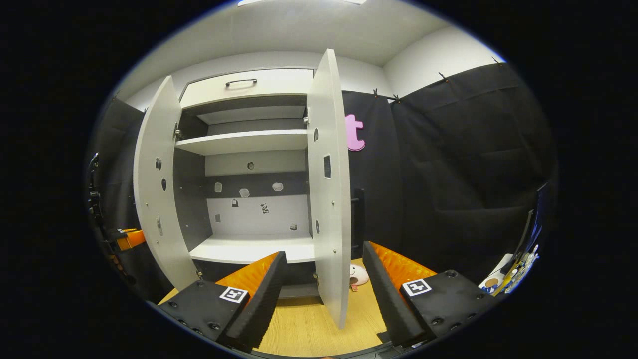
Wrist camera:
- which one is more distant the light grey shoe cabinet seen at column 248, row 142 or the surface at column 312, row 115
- The light grey shoe cabinet seen at column 248, row 142, it's more distant.
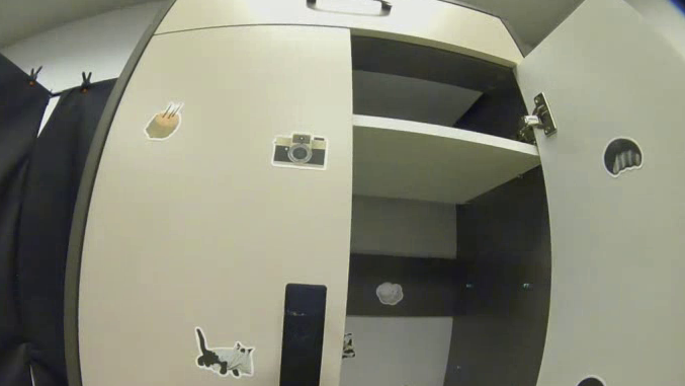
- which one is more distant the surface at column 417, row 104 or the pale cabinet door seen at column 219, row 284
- The surface at column 417, row 104, it's more distant.
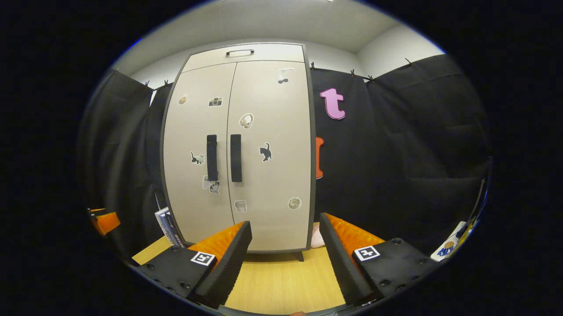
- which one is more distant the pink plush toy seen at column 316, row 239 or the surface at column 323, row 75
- The surface at column 323, row 75, it's more distant.
